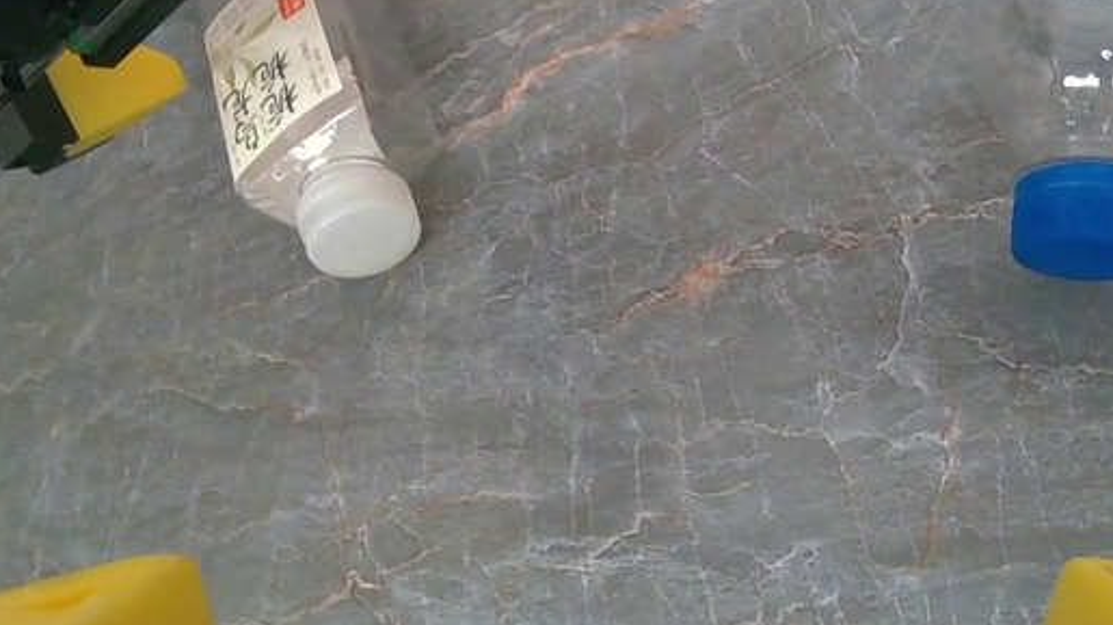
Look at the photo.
Query: For a two-finger grasp, how wide is the white cap at [359, 215] (mm)?
Result: 39
Query: how far away is the blue cap at [1088, 215] from the label at [273, 59]
(Unit: mm)
Result: 270
